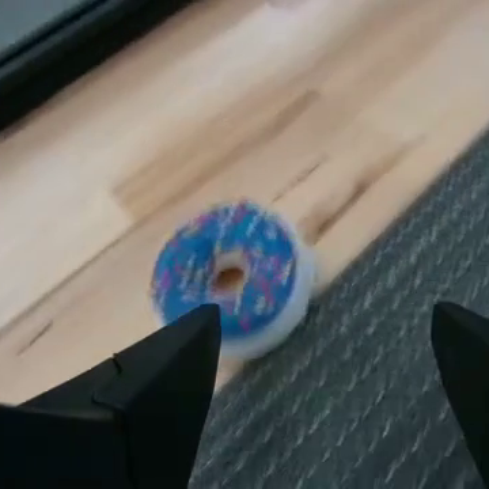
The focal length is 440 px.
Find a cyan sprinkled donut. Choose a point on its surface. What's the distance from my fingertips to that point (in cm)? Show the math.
Where the fingertips would meet: at (330, 326), depth ≈ 11.0 cm
Cyan sprinkled donut: at (239, 239), depth ≈ 13.3 cm
Ahead = object depth - fingertip depth = 13.3 - 11.0 = 2.3 cm
Right of the fingertips ≈ -2.5 cm
Down from the fingertips ≈ -2.2 cm
Total distance = √(ahead² + right² + down²) = √(2.3² + (-2.5)² + (-2.2)²) = 4.0 cm
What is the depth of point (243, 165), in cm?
16.6
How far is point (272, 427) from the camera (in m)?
0.120
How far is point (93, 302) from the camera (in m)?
0.149
